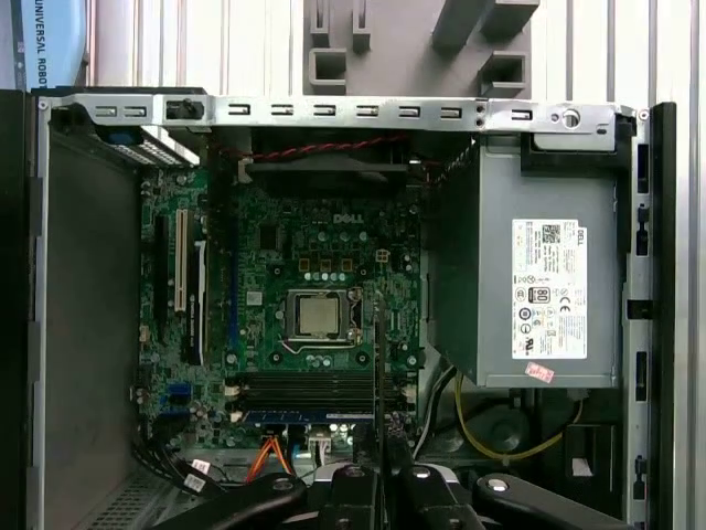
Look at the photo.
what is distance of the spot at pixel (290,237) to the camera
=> ~38.1 centimeters
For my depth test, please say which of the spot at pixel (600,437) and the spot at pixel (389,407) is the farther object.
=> the spot at pixel (389,407)
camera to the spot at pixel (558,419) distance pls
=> ~34.9 centimeters
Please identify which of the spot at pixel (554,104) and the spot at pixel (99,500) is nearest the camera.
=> the spot at pixel (554,104)
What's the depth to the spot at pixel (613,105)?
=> ~23.0 centimeters
